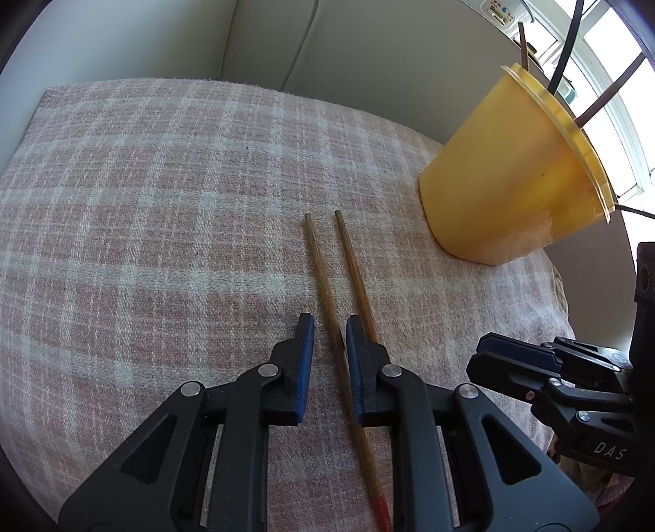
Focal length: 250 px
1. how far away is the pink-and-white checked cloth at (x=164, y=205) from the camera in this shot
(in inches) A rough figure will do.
5 in
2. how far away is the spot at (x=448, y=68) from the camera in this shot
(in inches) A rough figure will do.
9 in
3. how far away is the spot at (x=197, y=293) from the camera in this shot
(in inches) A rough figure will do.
4 in
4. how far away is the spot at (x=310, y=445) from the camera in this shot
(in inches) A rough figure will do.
4 in
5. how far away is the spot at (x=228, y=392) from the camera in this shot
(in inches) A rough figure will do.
3 in
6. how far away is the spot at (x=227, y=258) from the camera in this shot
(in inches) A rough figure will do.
5 in
